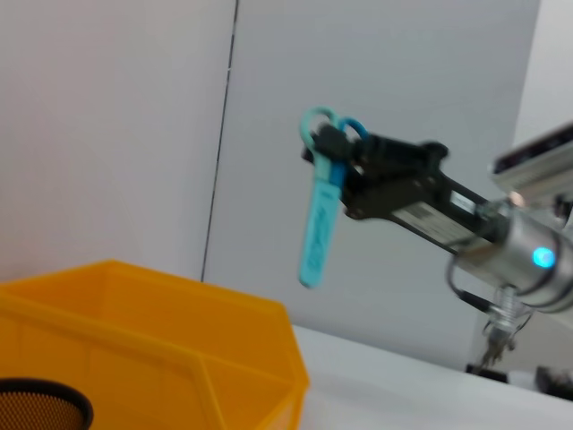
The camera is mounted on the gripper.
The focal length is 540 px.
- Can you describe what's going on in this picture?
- A robot arm reaches in from the right with a blue, scissor-like item in its dark gripper. An orange-yellow bin sits at the lower left on a white surface, with a dark mesh object in the bottom corner. Plain pale grey panels fill the background.
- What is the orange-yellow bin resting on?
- A white surface
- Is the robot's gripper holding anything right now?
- Yes, it is holding what looks like a pair of scissors with a light blue cover over the blades.
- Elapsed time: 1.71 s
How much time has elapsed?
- The elapsed time is 1.71 s.
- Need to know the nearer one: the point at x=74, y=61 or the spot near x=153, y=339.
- the spot near x=153, y=339
